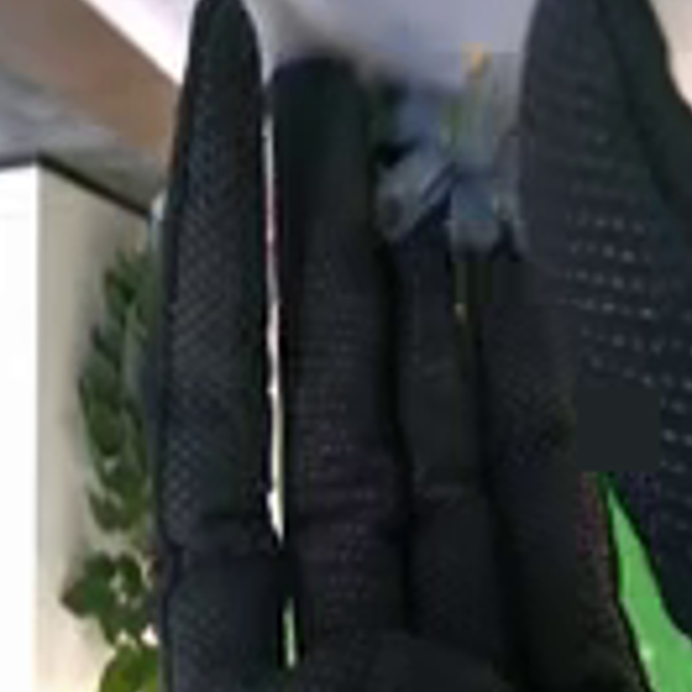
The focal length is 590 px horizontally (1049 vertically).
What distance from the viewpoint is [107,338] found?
267.1 centimetres

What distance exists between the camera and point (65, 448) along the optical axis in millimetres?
2504

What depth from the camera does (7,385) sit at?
242.3 cm

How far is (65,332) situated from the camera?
99.22 inches

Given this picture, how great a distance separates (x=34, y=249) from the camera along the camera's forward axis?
95.48 inches

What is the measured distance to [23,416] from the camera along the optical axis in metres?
2.404

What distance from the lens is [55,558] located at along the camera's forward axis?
245.0 cm

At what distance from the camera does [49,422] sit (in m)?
2.457
